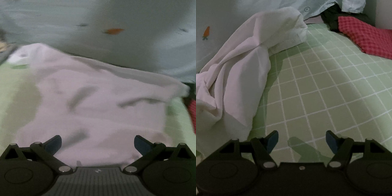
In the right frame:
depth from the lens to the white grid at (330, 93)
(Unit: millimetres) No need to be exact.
About 200 millimetres.

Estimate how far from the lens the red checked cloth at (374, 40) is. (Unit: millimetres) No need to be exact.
About 242 millimetres.

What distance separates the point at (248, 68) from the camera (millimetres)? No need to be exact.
About 221 millimetres.

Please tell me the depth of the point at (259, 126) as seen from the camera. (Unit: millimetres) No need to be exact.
About 190 millimetres.

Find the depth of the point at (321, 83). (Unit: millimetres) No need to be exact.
About 219 millimetres.

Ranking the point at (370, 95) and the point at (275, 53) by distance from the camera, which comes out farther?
The point at (275, 53).

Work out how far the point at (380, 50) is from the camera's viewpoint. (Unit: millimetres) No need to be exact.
About 226 millimetres.

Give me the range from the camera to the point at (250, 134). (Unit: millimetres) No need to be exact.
About 184 millimetres.

